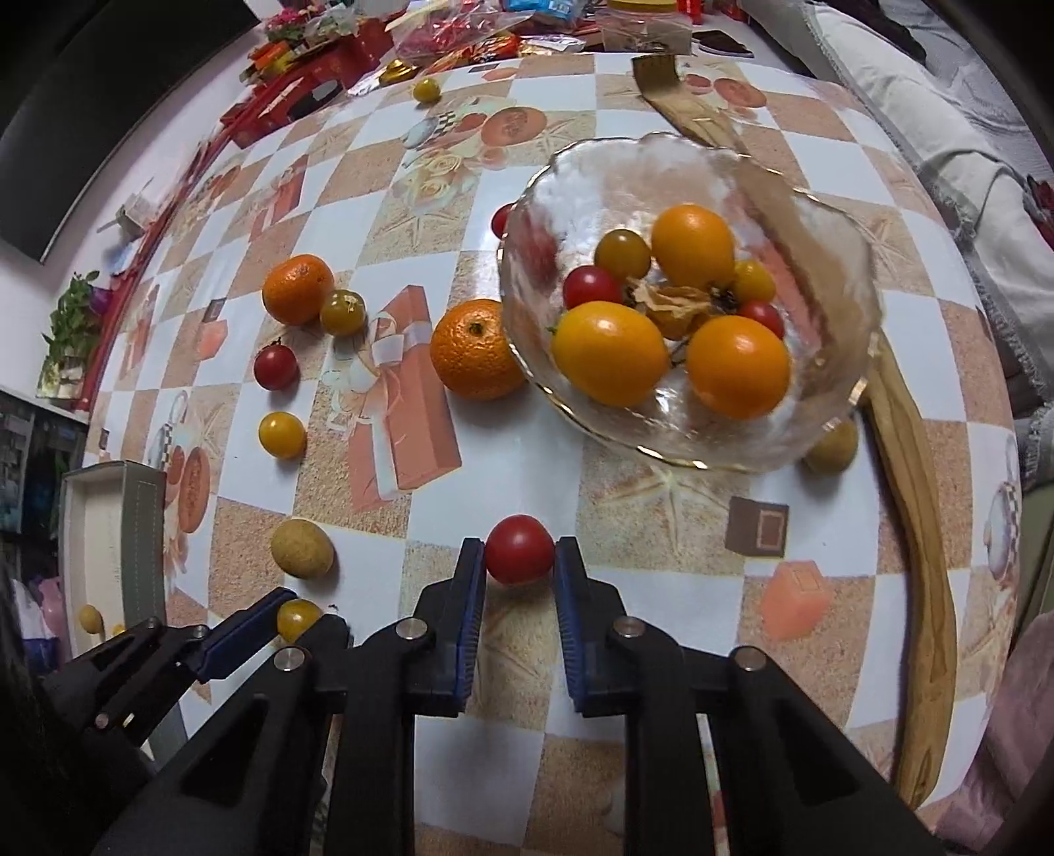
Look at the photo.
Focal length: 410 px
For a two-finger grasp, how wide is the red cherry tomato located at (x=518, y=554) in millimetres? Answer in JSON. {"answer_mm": 21}
